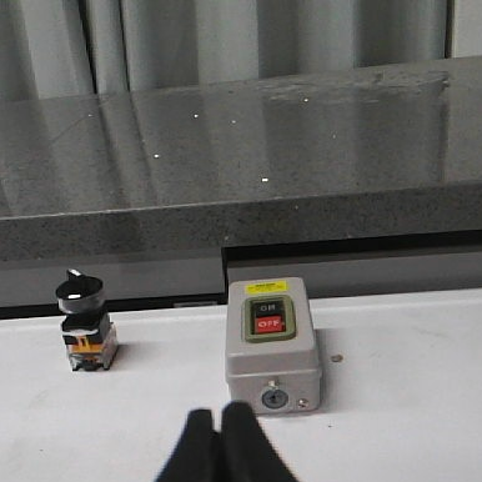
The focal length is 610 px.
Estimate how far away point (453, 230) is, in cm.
47.8
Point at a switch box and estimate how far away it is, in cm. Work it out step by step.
Pixel: (272, 350)
Edge pixels: (226, 349), (316, 342)
Apparent span = sqrt((316 - 226)^2 + (349 - 342)^2) = 90 px
True span ≈ 5.5 cm
Distance from the camera = focal length * true span / apparent span = 610 * 5.5 / 90 = 37.3 cm
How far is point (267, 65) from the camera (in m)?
1.052
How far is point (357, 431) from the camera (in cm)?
37.4
